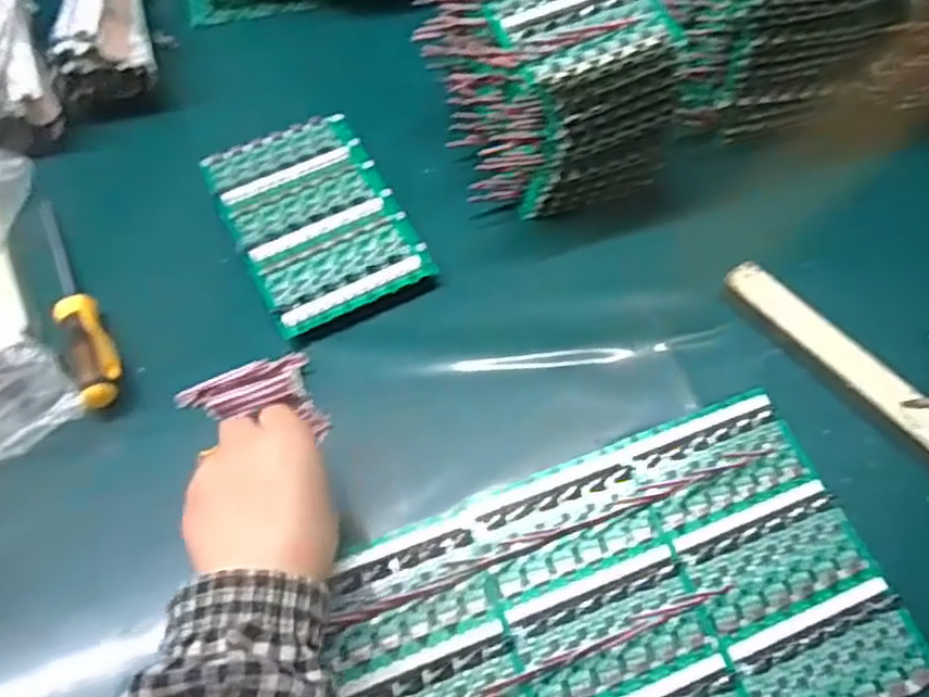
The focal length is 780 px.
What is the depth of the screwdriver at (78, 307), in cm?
52.8
